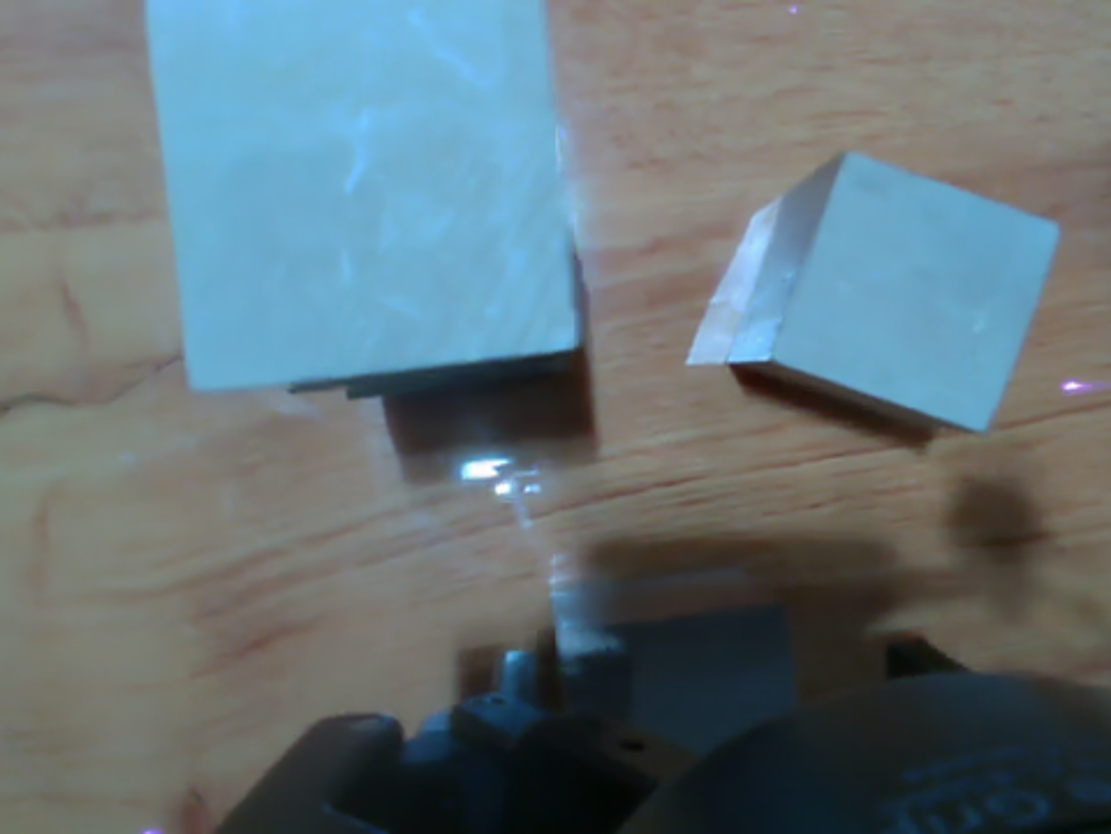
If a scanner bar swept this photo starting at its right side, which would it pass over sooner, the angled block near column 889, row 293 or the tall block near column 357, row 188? The angled block.
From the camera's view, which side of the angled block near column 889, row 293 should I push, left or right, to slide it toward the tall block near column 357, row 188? Right.
